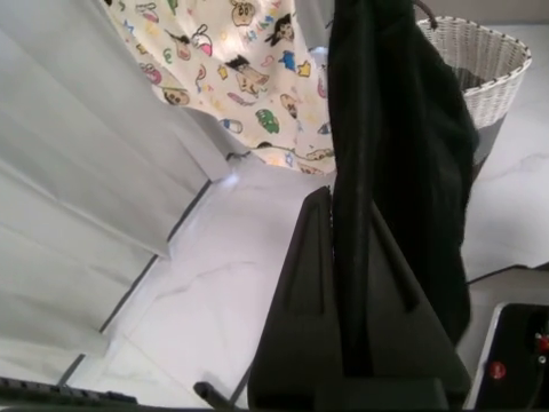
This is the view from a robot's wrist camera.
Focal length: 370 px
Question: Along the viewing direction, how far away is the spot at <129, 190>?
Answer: That's 1388 mm.

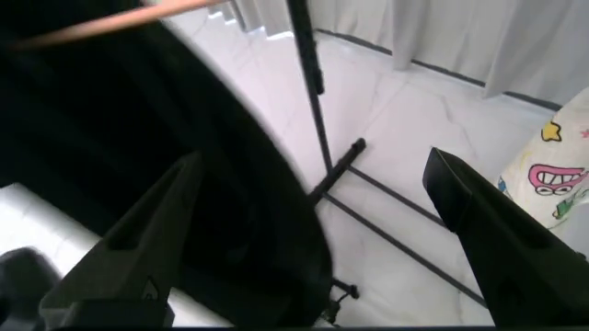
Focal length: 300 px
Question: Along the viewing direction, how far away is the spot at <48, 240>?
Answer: That's 1304 mm.

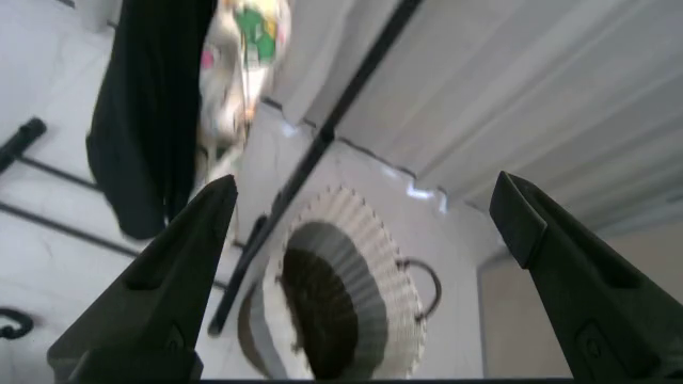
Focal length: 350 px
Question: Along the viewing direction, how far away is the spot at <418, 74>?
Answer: That's 1187 mm.

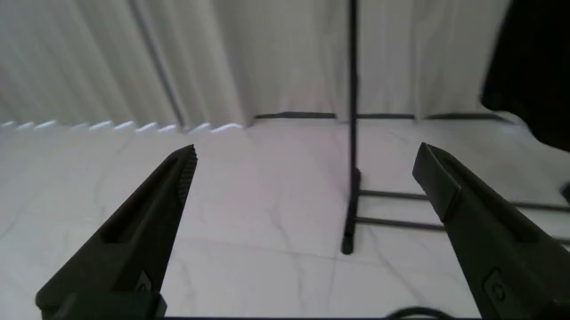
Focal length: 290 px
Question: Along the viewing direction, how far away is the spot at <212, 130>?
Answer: That's 1747 mm.

